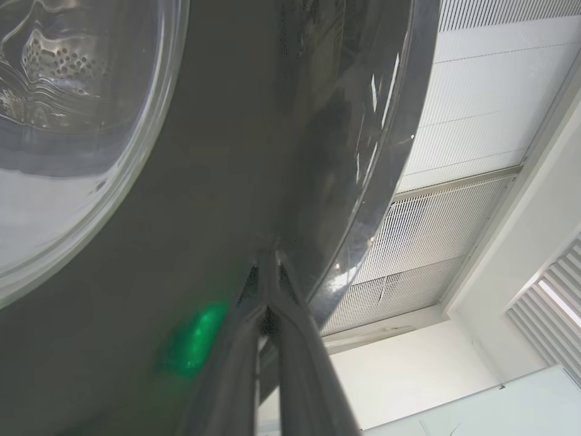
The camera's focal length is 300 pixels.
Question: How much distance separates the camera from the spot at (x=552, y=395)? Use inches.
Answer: Depth: 46 inches.

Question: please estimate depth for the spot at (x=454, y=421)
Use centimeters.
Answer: Estimated at 112 centimeters.

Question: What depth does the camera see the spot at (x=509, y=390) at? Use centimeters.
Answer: Somewhere near 119 centimeters.

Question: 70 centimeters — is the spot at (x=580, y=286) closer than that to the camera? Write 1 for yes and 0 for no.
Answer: 0

